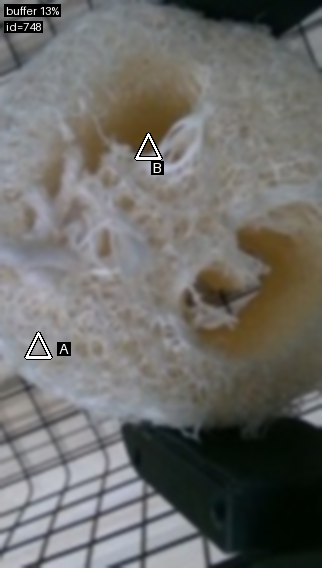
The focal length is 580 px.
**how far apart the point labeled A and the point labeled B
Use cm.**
roughly 3.0 centimetres

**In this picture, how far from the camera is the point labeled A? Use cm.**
roughly 6.7 centimetres

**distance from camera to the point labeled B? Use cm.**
roughly 7.6 centimetres

